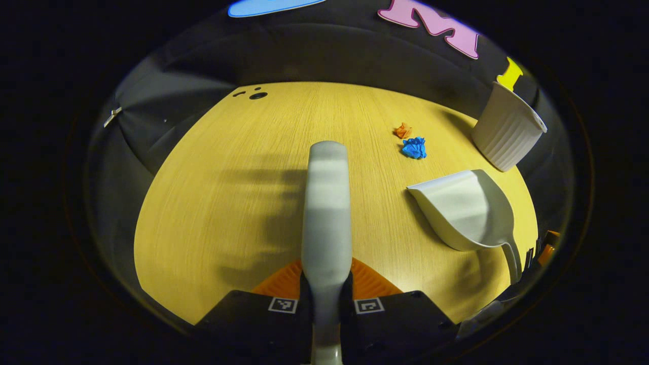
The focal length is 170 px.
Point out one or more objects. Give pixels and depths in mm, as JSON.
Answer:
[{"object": "broom", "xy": [327, 213], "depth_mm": 117}]

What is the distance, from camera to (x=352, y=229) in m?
0.177

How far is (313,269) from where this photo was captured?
9.7 cm

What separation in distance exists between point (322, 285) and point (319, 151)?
124mm

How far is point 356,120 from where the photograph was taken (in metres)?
0.299

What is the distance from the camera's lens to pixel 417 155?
0.246 m

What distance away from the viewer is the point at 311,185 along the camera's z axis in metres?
0.128

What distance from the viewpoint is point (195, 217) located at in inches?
6.52

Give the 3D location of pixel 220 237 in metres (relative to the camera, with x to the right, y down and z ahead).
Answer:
(-0.125, 0.071, 0.157)

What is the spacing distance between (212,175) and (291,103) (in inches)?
10.09

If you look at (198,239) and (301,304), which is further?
(198,239)

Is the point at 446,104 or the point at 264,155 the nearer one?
the point at 264,155

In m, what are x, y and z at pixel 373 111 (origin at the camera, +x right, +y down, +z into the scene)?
(0.116, -0.195, 0.331)

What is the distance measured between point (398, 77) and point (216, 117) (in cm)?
55.7

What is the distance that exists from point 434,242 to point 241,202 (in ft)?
0.851

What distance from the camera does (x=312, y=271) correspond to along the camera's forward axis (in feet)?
0.317

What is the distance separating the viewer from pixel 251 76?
0.387m

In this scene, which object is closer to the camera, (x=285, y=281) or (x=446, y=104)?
(x=285, y=281)
